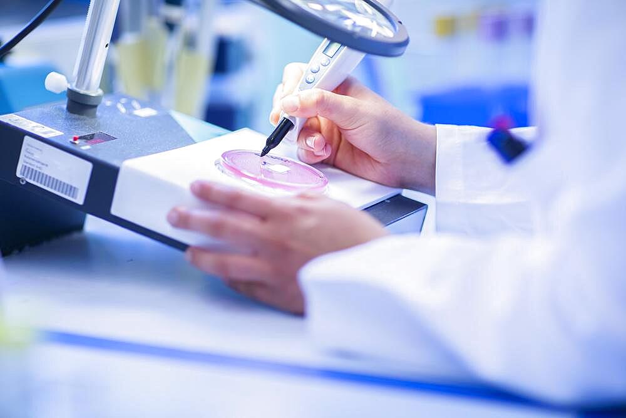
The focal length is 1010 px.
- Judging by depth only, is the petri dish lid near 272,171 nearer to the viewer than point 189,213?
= no
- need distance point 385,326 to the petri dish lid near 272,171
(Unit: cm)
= 22.4
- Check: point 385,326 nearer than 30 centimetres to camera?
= no
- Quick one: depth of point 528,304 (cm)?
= 62.5
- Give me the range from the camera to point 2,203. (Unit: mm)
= 814
